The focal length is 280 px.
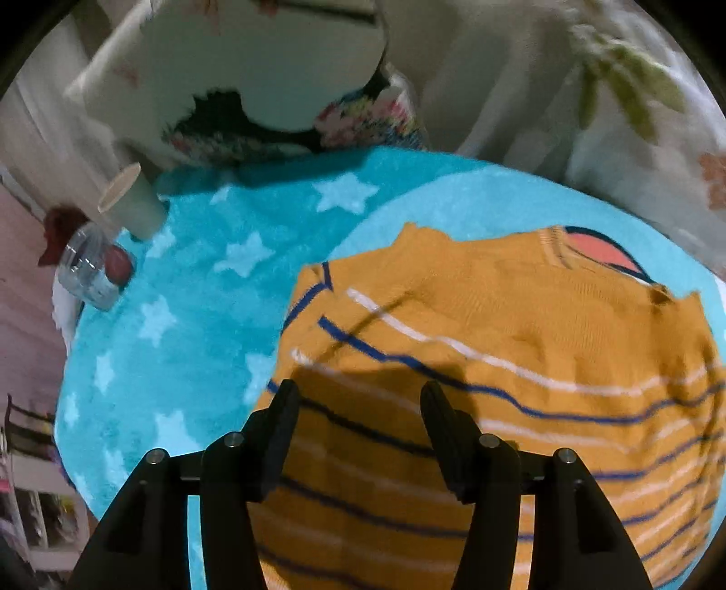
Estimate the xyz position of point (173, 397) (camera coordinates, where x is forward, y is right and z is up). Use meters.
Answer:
(0.182, -0.149, -0.069)

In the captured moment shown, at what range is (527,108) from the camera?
0.577 ft

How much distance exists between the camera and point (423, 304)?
0.504ft

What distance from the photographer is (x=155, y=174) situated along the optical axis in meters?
0.333

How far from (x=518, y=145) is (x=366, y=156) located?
0.166 m

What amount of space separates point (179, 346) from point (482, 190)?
28.6cm

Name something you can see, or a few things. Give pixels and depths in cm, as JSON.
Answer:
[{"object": "folded orange sweater", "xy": [499, 354], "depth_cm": 13.9}, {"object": "turquoise star blanket", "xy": [191, 300], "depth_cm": 21.4}]

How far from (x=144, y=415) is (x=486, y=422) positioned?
26.3 cm

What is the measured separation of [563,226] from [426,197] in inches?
4.63

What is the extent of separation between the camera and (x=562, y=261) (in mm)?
161

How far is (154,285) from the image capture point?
23.4 cm

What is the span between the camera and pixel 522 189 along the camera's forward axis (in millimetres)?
198

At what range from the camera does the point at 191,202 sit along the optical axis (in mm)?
277

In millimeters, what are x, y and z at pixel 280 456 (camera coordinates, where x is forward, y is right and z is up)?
(81, -26, -48)

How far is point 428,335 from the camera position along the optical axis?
0.486 feet

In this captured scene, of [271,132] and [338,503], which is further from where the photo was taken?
[271,132]

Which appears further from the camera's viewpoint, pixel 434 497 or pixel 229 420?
pixel 229 420

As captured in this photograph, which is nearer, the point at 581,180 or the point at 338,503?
the point at 338,503
